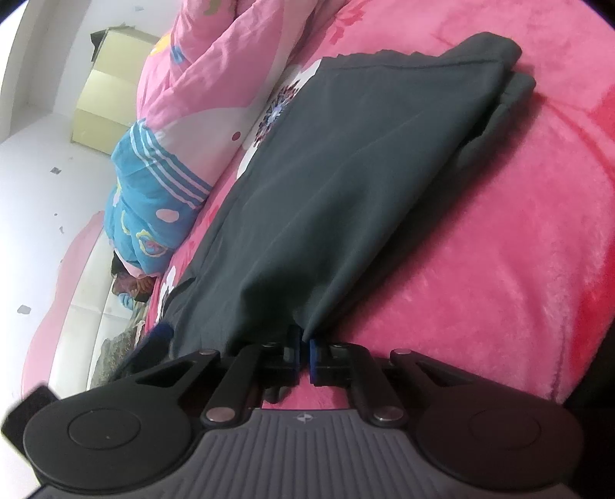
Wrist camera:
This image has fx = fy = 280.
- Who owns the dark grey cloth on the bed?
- I can't tell from the photo who owns it.
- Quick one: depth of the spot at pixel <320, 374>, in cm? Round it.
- Roughly 9 cm.
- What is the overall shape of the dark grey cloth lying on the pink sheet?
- Long and roughly rectangular
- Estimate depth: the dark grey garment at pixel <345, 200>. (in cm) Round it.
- Roughly 12 cm.
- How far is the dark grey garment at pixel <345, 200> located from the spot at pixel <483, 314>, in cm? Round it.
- Roughly 7 cm.
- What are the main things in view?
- Dark grey cloth, pink sheet, patterned bedding, white wall, black gripper
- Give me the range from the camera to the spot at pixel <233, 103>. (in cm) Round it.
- Roughly 43 cm.
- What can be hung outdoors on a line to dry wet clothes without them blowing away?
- Clothes held with clothes pegs
